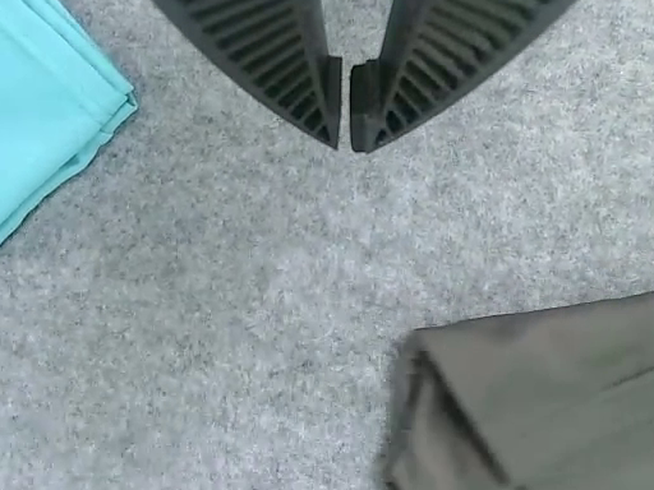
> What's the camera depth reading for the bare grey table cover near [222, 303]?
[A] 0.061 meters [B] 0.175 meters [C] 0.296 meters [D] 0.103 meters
[C]
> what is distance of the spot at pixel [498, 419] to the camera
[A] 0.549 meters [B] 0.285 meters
[B]
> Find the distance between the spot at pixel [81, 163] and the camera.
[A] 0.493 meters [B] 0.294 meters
[B]
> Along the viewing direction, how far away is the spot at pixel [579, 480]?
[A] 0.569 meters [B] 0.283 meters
[B]
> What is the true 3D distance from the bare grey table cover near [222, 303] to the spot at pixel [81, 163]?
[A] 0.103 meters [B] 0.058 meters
[A]
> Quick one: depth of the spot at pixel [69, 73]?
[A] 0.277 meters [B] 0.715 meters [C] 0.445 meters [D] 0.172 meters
[A]
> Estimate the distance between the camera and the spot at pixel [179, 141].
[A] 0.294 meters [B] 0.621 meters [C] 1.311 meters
[A]
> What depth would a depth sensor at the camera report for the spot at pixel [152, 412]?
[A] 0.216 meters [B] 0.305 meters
[B]
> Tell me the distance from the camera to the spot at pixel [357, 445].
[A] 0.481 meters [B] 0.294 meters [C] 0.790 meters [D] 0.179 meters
[B]
